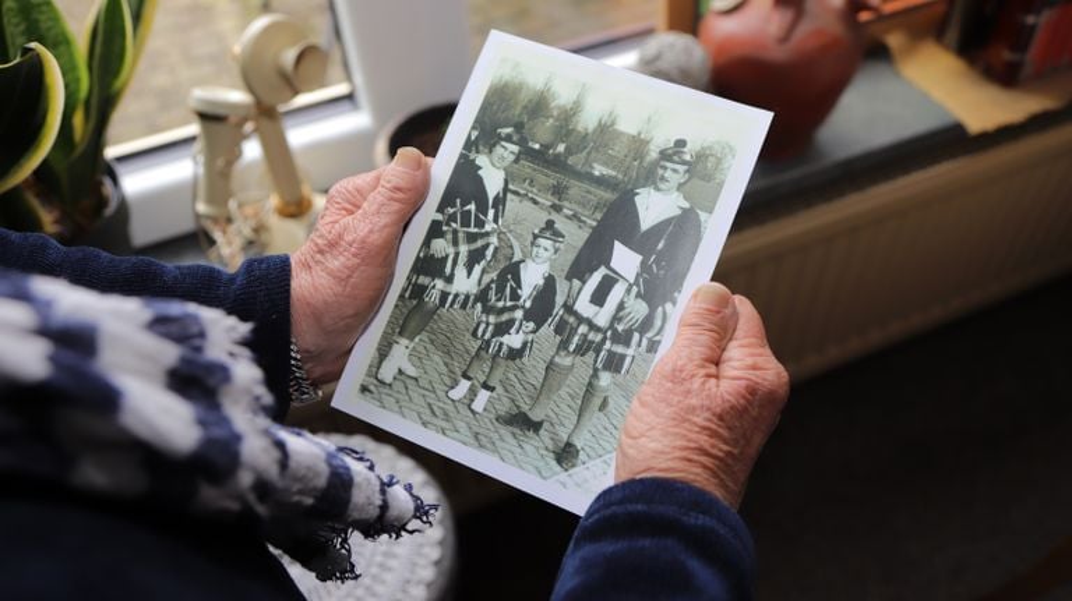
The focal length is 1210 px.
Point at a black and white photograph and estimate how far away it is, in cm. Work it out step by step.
Location: (552, 262)
Opposite edges: (447, 455), (648, 78)
Size in the image = sqrt((648 - 447)**2 + (455 - 78)**2) = 427 px
Actual size ~ 26.0 cm
Depth = focal length * actual size / size in the image = 1210 * 26.0 / 427 = 73.7 cm
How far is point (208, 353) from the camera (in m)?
0.55
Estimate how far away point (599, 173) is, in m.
0.74
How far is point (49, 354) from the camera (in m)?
0.50
